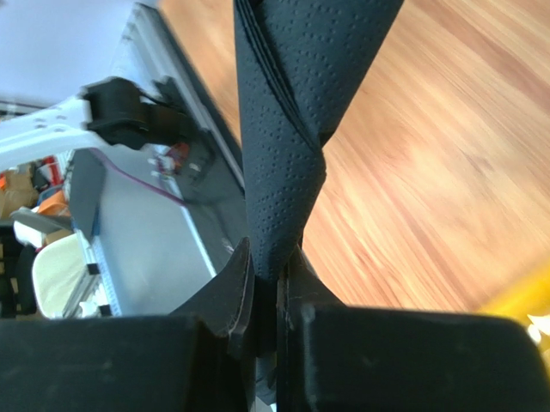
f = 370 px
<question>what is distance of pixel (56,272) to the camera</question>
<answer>138.0 centimetres</answer>
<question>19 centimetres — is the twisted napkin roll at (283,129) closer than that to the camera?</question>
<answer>yes</answer>
